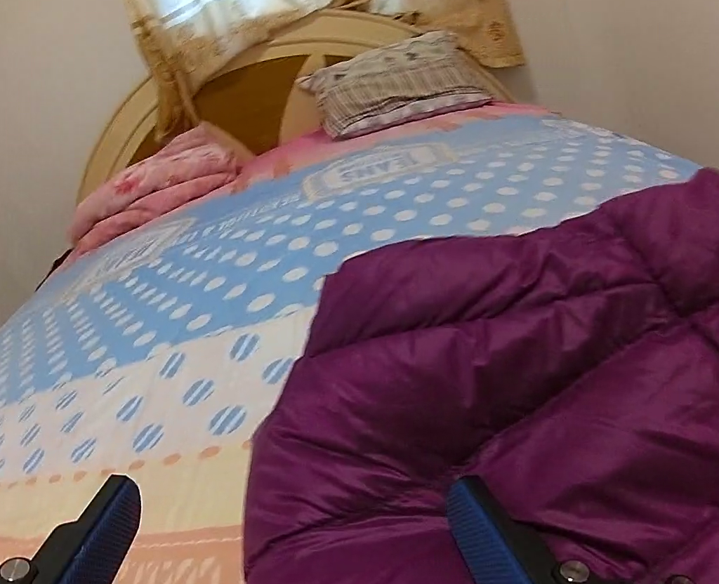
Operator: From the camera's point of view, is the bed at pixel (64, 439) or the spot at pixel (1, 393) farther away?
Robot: spot at pixel (1, 393)
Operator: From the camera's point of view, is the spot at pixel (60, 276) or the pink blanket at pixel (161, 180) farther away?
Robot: pink blanket at pixel (161, 180)
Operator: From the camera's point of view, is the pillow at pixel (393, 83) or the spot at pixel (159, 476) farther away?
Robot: pillow at pixel (393, 83)
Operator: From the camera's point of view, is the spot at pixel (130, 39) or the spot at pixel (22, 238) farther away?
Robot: spot at pixel (22, 238)
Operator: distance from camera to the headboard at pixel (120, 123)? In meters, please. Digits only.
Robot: 1.47
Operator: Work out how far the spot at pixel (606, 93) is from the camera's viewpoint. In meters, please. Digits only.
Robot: 1.49
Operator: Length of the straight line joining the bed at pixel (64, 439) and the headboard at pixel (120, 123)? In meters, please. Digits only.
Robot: 1.58
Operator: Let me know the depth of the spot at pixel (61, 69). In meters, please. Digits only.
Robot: 1.34
